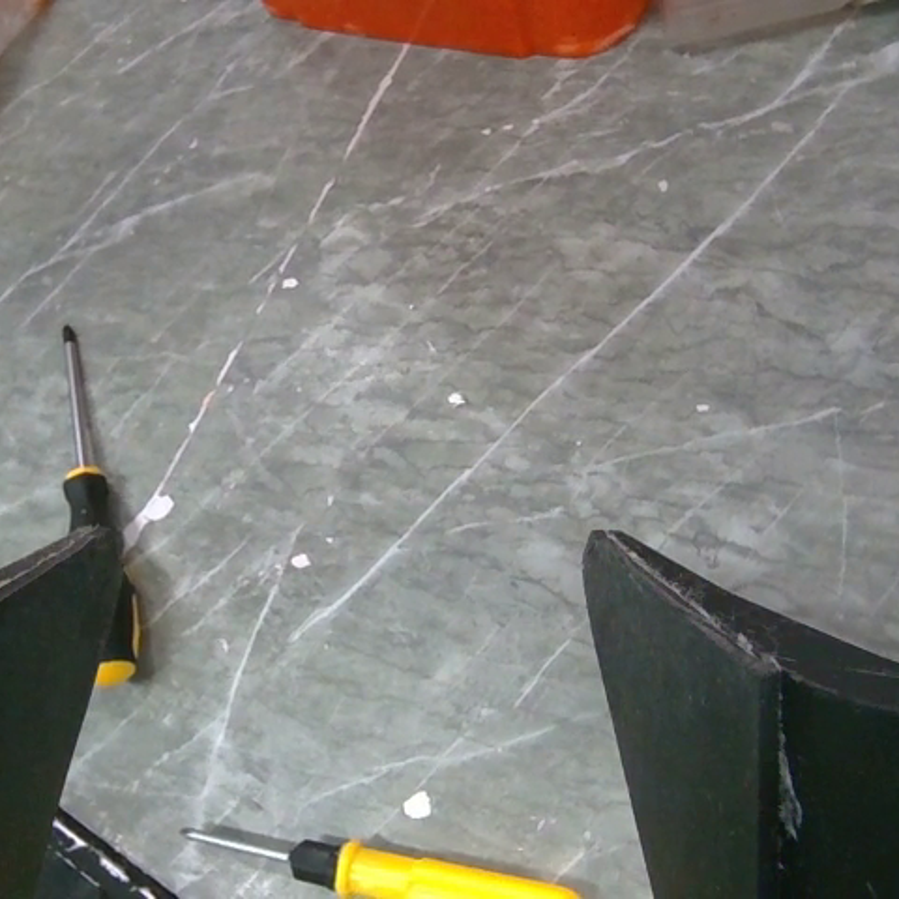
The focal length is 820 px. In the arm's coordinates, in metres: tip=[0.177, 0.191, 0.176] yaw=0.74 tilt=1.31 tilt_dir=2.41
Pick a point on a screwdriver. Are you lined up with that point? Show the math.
Screwdriver: at (347, 866)
Spot straight below the gripper: (526, 679)
Gap right in the image ≈ -0.062 m
Gap up in the image ≈ -0.062 m
Image right, in the arm's axes = (cos(yaw), sin(yaw)) = (cos(0.74), sin(0.74)) = (0.738, 0.674)
Image up, in the arm's axes = (-sin(yaw), cos(yaw)) = (-0.674, 0.738)
Move = gap right · image right + gap up · image up = -0.062 · (0.738, 0.674) + (-0.062) · (-0.674, 0.738) = (-0.004, -0.088) m
New position = tip + move = (0.177, 0.191) + (-0.004, -0.088) = (0.173, 0.103) m
Distance to move = √((-0.004)² + (-0.088)²) = 0.088 m
Lined up (within 0.02 m)? 0.088 ≥ 0.02, so no
